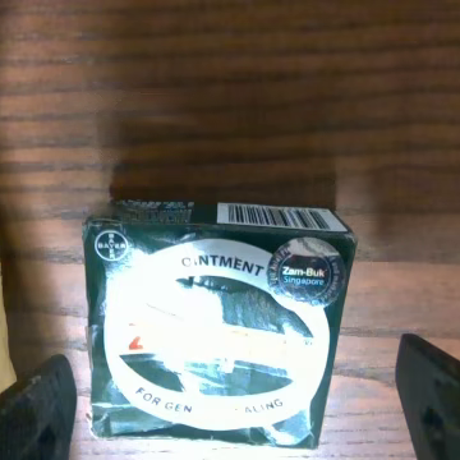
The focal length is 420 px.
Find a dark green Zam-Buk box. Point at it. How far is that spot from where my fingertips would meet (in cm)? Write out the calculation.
Where the fingertips would meet: at (220, 380), depth ≈ 9.5 cm
Dark green Zam-Buk box: at (217, 279), depth ≈ 8.7 cm
Ahead = object depth − fingertip depth = 8.7 − 9.5 = -0.8 cm
Right of the fingertips ≈ -0.1 cm
Down from the fingertips ≈ -2.4 cm
Straight-line distance = √(ahead² + right² + down²) = √((-0.8)² + (-0.1)² + (-2.4)²) = 2.5 cm
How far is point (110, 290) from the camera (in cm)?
8.9
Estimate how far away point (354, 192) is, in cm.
11.4
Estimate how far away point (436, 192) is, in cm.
11.3
